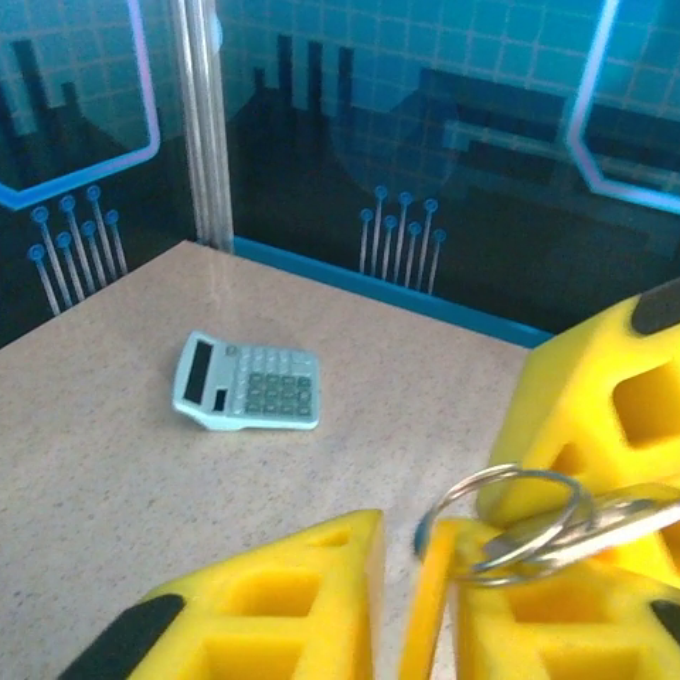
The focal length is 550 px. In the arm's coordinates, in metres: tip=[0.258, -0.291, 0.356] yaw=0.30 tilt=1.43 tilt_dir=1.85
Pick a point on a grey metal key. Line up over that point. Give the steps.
Grey metal key: at (635, 523)
Where the gripper would land: below the picture
Offset right in the picture: about 0.024 m
Offset up in the picture: about -0.015 m, ignoring height (the point only appears above the landing spot because of the viewpoint)
Picture right, in the arm's axes = (cos(yaw), sin(yaw)) = (cos(0.30), sin(0.30)) = (0.955, 0.296)
Picture up, in the arm's axes = (-sin(yaw), cos(yaw)) = (-0.296, 0.955)
Move = offset right * picture right + offset up * picture up = 0.024 * (0.955, 0.296) + (-0.015) * (-0.296, 0.955) = (0.027, -0.007) m
New position = tip + move = (0.258, -0.291) + (0.027, -0.007) = (0.285, -0.298) m
Length of the move = sqrt(0.027^2 + (-0.007)^2) = 0.028 m
Lined up to begin with (within 0.02 m)? 0.028 >= 0.02, so no
